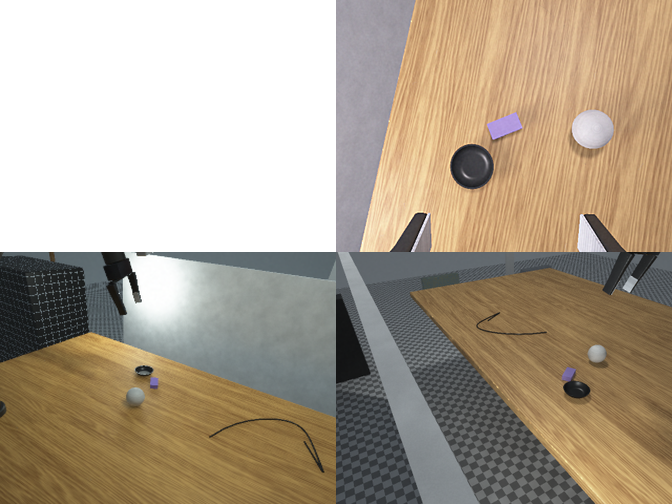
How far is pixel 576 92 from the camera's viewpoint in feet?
1.46

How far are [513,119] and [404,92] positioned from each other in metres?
0.22

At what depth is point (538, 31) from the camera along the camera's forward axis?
0.46m

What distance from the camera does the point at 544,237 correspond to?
0.44 m

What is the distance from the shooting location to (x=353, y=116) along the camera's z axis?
0.77 m

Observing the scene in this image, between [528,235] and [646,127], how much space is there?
10.65 inches

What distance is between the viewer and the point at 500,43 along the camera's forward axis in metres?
0.47

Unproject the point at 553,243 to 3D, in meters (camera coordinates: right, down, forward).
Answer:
(0.082, 0.198, 0.435)

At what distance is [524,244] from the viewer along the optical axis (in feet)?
1.44

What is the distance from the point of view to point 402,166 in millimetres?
473

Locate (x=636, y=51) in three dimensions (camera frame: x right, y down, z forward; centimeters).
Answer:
(22.8, -12.8, 43.8)

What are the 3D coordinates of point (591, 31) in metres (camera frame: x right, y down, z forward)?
(0.156, -0.168, 0.448)

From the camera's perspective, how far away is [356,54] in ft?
2.40

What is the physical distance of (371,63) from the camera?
80.8cm
